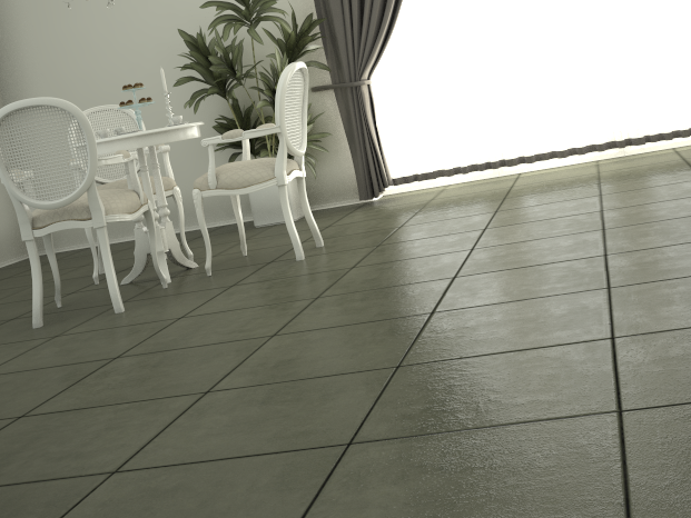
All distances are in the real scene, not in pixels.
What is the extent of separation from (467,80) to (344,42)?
99 cm

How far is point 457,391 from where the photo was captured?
255cm

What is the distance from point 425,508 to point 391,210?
16.5ft

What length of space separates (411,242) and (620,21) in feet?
9.75

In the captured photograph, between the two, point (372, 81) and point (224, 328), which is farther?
point (372, 81)

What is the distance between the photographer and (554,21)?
718 cm

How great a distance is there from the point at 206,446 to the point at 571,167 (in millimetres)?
5464

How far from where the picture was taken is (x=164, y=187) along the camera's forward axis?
606 cm

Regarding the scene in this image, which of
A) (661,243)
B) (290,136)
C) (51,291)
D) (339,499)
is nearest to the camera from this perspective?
(339,499)

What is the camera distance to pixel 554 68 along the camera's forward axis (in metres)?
7.24

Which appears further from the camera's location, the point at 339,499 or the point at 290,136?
the point at 290,136

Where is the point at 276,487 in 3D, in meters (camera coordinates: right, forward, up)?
(-0.14, 2.17, -0.47)

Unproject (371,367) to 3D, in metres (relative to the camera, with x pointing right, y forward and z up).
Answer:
(0.08, 2.95, -0.31)

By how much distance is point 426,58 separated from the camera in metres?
7.46

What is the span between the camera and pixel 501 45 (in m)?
7.32

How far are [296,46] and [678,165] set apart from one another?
115 inches

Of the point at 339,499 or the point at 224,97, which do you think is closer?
the point at 339,499

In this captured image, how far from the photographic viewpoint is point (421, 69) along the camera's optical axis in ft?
24.6

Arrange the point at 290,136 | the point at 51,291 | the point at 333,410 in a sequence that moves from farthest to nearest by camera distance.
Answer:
the point at 51,291
the point at 290,136
the point at 333,410

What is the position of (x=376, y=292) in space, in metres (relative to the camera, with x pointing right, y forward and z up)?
(0.13, 4.04, -0.13)

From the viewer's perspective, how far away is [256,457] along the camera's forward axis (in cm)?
239

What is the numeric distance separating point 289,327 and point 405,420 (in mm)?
1359

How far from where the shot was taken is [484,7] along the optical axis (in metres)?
7.23
